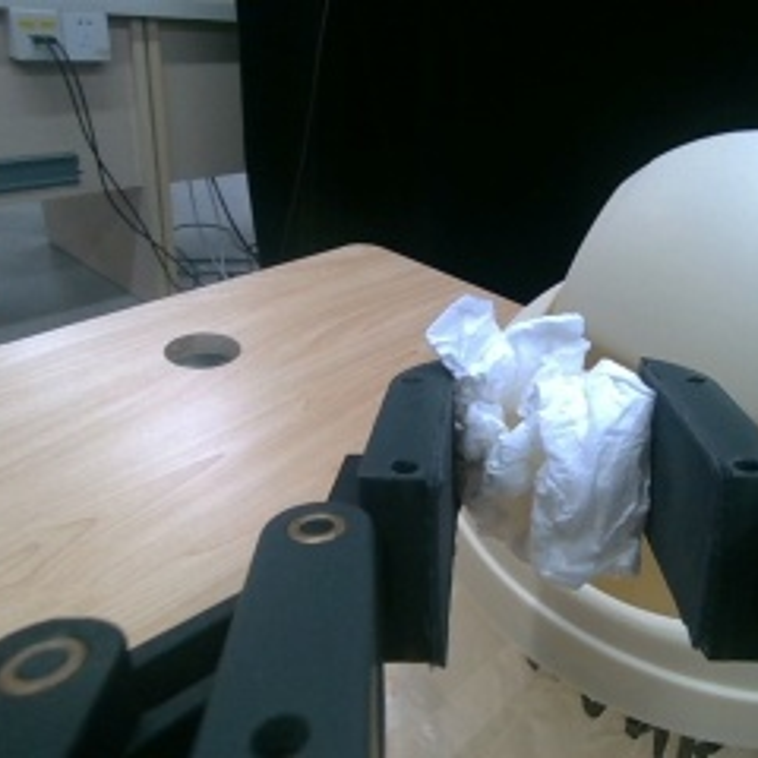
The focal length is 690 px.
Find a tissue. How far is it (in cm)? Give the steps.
Position in the image: (554, 434)
Edges: (529, 321), (589, 579)
Size in the image = √((589 - 529)² + (579 - 321)²) = 265 px
Physical size ≈ 3.7 cm
Depth = focal length × physical size / size in the image = 690 × 3.7 / 265 = 9.6 cm
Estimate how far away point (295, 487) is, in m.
0.371
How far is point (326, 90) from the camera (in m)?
1.437
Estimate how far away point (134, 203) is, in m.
1.626
